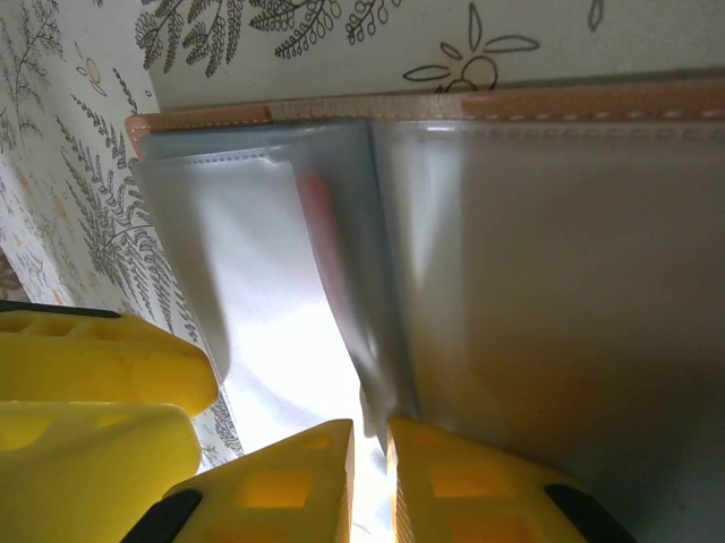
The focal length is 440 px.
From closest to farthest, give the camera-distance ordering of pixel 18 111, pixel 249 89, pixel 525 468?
pixel 525 468, pixel 249 89, pixel 18 111

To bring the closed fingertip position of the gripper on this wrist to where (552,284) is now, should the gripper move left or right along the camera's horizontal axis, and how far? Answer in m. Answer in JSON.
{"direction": "right", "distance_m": 0.024}

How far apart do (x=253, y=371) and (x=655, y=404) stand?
107 mm

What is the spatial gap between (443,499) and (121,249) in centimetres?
18.1

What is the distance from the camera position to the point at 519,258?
6.1cm

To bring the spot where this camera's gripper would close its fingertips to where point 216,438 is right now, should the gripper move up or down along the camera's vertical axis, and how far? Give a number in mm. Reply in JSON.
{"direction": "down", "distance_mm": 48}

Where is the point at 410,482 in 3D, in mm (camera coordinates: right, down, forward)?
(7, 31, 65)

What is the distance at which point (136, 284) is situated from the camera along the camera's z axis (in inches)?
7.82

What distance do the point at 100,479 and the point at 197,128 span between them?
7.7cm

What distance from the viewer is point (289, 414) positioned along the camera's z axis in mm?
132

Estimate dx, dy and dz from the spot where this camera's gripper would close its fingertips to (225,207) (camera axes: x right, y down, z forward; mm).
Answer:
(-34, -50, 10)

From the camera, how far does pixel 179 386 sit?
0.115 meters

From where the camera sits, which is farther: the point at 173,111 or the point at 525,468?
the point at 173,111

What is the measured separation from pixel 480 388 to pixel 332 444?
0.028m

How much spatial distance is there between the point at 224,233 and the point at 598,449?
8.9 centimetres

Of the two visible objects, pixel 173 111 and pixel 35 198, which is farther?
pixel 35 198

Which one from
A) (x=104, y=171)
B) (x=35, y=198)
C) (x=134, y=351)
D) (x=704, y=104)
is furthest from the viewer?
(x=35, y=198)

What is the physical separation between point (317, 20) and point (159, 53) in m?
0.057

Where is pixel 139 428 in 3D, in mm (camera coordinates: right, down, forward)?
(-42, 29, 81)

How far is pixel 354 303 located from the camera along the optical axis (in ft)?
0.280

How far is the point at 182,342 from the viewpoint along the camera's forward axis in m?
0.120

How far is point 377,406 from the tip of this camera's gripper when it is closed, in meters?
0.007

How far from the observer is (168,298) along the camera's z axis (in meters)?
0.178

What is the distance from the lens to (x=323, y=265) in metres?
0.088

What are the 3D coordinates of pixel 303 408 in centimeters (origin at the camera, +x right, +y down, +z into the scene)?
(-1.8, 3.9, 12.5)

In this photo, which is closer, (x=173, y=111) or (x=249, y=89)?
(x=249, y=89)

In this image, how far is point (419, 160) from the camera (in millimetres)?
65
